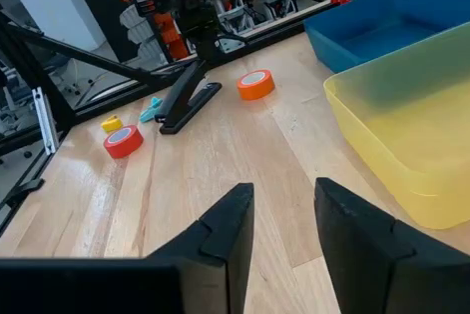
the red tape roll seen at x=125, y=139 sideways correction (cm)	20 to the left
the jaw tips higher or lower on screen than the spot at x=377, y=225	higher
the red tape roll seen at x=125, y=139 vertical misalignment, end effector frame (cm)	11 down
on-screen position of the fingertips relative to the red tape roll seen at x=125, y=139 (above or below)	below
